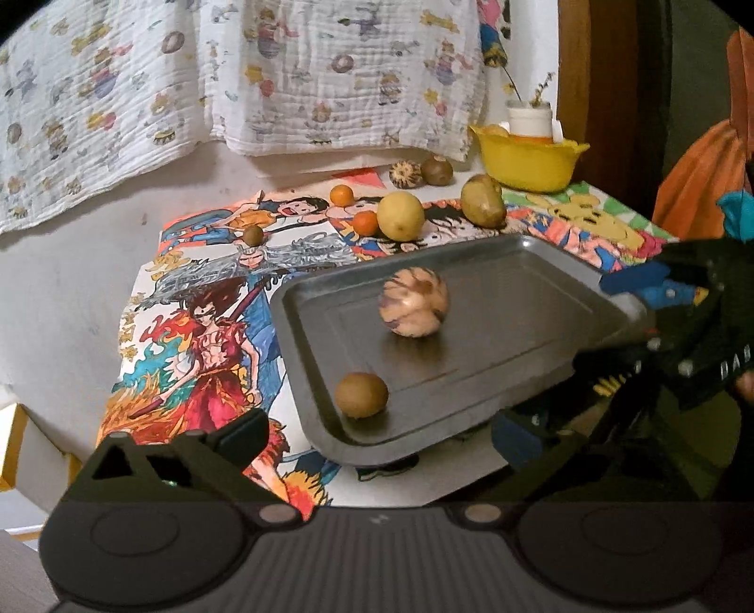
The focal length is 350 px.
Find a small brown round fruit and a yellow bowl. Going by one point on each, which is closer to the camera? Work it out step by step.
Small brown round fruit: at (362, 394), depth ≈ 18.8 cm
Yellow bowl: at (527, 167), depth ≈ 49.6 cm
Depths: 18.8 < 49.6
Answer: small brown round fruit
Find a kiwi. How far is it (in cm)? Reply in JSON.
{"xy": [436, 169], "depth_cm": 54.6}
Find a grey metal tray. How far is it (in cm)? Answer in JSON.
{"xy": [527, 305], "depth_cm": 28.8}
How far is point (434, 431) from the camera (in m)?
0.176
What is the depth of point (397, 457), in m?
0.164
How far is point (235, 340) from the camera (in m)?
0.265
